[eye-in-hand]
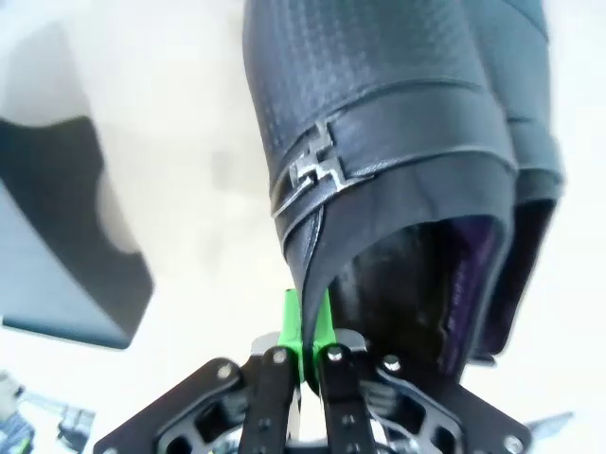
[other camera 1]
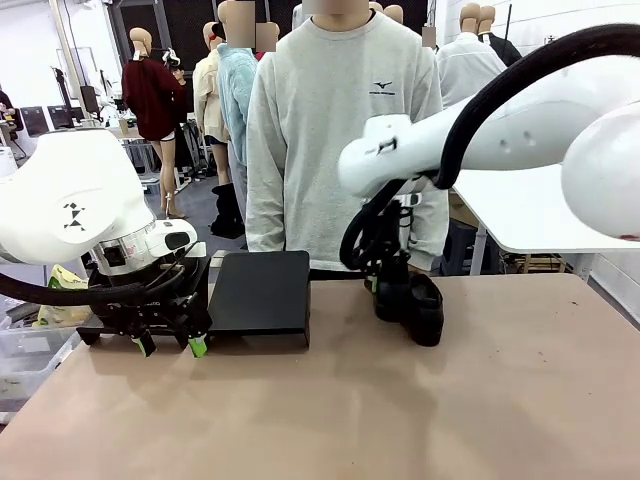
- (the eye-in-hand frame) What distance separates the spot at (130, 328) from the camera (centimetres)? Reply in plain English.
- Depth: 24.7 centimetres.
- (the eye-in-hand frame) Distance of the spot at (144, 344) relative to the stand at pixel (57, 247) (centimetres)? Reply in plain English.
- I get 20.3 centimetres.
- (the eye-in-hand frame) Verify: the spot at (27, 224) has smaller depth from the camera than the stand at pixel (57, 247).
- Yep.
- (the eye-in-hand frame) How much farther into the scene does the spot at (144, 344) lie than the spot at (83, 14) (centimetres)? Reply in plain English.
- 17.4 centimetres behind.
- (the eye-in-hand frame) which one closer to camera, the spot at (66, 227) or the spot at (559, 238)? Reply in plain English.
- Should be the spot at (66, 227).
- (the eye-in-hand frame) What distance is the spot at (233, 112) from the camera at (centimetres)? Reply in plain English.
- Approximately 20.5 centimetres.
